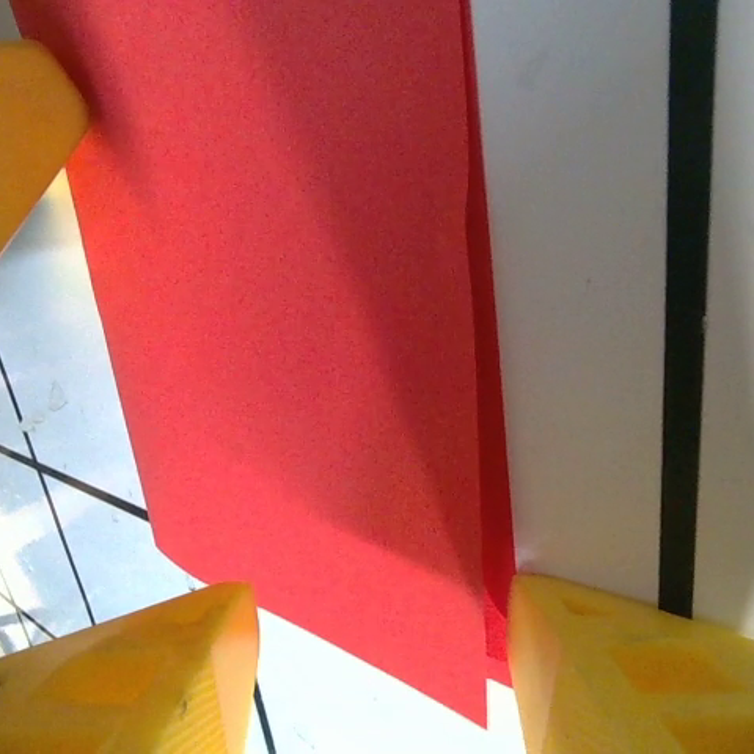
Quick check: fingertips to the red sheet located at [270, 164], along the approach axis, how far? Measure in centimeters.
Looks like 3.0 centimeters.
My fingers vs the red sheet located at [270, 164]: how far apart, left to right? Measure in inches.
0.7 inches to the left.
